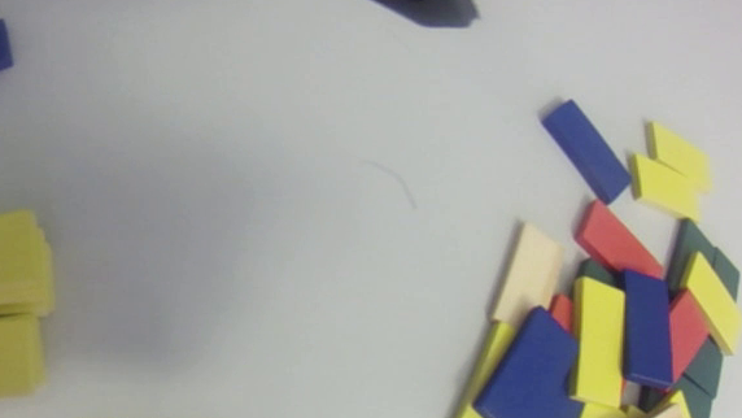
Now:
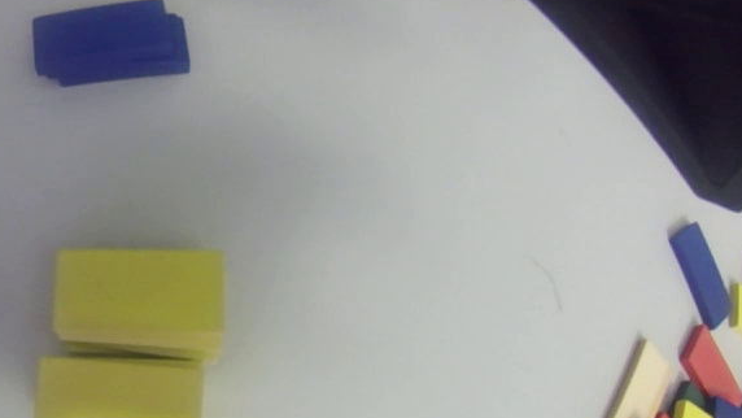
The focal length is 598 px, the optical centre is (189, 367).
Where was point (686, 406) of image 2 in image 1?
[588, 284]
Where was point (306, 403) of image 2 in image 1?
[148, 338]
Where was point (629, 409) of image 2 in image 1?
[516, 295]
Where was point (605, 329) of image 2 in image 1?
[473, 219]
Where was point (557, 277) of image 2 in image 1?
[407, 177]
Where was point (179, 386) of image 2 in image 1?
[16, 339]
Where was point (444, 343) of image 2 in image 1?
[285, 259]
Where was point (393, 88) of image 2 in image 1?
[209, 35]
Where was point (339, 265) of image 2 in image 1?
[165, 205]
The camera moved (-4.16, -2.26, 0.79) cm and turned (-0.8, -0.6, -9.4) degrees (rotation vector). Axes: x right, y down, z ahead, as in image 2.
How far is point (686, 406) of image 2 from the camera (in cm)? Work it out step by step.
In image 1: (588, 284)
Lens distortion: too large to triangulate
Depth: about 16.1 cm
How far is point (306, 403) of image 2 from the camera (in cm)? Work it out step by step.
In image 1: (148, 338)
Lens distortion: small
With the camera's turn undone = (148, 338) rotated by (0.8, 0.6, 9.4) degrees = (160, 324)
Disparity in x = 160 - 306 = -146 px
Pixels from centre = 160 - 189 = -29 px
Depth = (focal length * move right - pixels from centre * move ahead) / disparity = (598 * (-4.16) - (-29) * 0.79) / (-146) = (-2487.68 - (-22.91)) / (-146) = -2464.77 / (-146) = 16.9 cm
